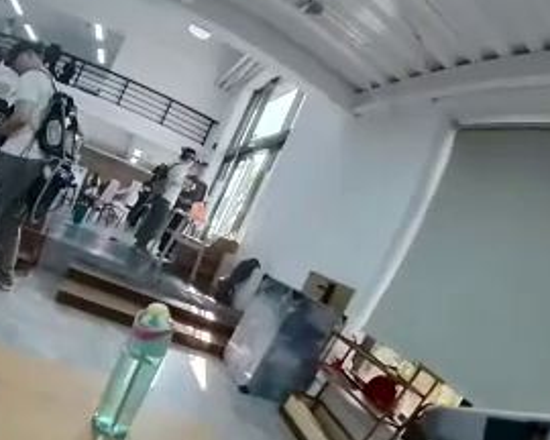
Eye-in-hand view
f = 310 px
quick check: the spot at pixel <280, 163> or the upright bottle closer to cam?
The upright bottle.
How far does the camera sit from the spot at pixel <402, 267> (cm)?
230 cm.
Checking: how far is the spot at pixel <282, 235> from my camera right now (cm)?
341 cm.
